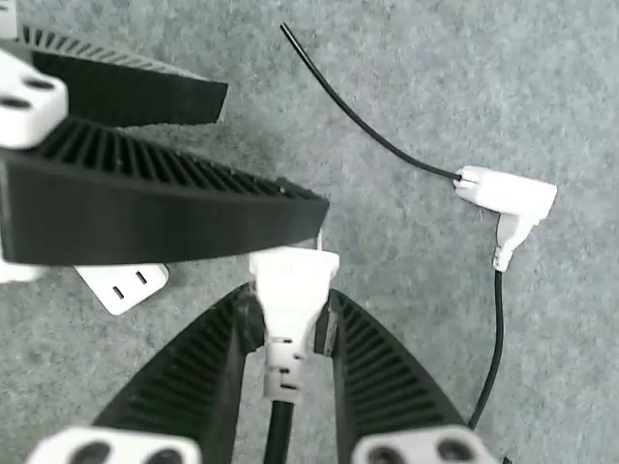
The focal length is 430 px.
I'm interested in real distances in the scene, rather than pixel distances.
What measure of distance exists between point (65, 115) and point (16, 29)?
0.178ft

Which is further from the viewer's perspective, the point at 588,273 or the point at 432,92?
the point at 588,273

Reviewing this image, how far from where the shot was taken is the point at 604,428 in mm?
322

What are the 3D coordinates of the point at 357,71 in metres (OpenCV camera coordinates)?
(0.022, -0.089, 0.241)

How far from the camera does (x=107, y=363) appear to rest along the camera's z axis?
221 mm

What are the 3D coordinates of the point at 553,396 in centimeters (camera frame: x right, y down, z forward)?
(16.4, 11.5, 30.5)

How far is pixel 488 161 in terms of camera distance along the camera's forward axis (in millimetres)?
271

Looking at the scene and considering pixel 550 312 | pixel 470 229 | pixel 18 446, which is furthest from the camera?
pixel 550 312

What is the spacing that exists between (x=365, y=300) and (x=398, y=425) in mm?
175

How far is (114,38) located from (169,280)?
12.0 cm

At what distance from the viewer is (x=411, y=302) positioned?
0.870ft

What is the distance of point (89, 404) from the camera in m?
0.221

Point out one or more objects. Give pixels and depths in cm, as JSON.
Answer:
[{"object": "white plug", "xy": [290, 275], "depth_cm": 11.9}]

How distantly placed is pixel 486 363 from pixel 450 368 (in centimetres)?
2.7

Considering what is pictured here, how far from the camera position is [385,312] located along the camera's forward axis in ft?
0.856

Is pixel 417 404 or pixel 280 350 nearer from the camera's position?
pixel 417 404

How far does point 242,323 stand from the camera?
114mm

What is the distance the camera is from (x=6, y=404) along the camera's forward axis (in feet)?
0.689
